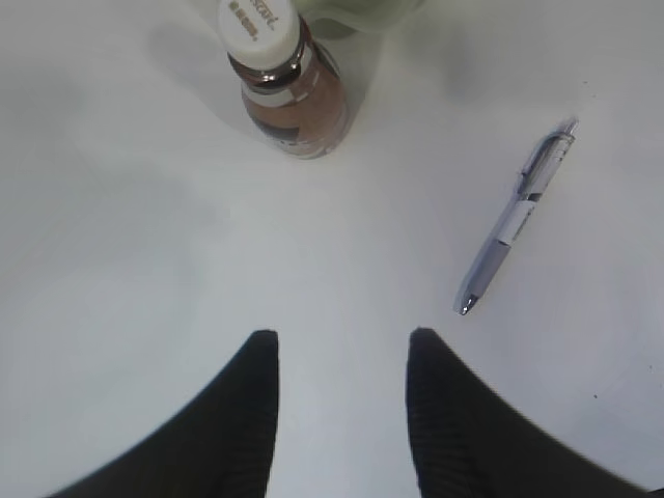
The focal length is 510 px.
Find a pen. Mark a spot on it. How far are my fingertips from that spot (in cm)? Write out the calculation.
Where the fingertips would meet: at (342, 366), depth ~ 12.0 cm
Pen: at (556, 144), depth ~ 33.8 cm
Forward = object depth - fingertip depth = 33.8 - 12.0 = 21.8 cm
Right of the fingertips ~ 14.5 cm
Down from the fingertips ~ -8.9 cm
Total distance = sqrt(forward**2 + right**2 + down**2) = sqrt(21.8**2 + 14.5**2 + (-8.9)**2) = 27.7 cm
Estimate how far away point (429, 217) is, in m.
0.354
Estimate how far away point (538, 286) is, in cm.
34.7
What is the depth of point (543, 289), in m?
0.346
